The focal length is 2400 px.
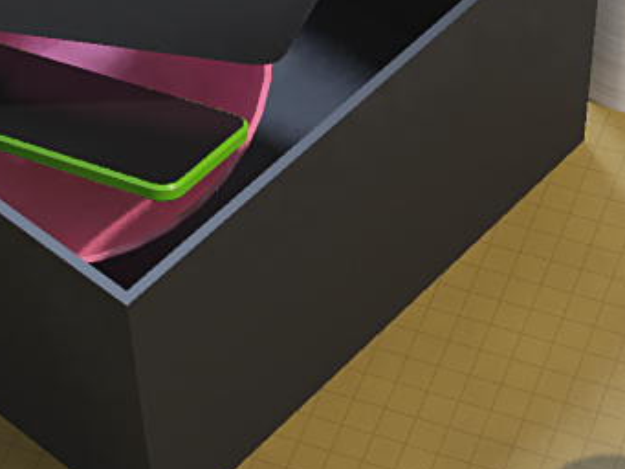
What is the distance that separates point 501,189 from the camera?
1131 millimetres

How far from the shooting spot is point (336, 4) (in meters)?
1.236

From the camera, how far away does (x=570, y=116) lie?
1149 millimetres

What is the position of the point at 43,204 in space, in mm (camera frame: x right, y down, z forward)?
(-126, -14, 1122)

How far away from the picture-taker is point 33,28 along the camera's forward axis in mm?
994

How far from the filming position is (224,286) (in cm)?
96.4

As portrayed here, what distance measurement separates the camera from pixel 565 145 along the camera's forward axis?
3.817ft

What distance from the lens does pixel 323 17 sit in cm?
123.0

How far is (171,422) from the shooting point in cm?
99.1
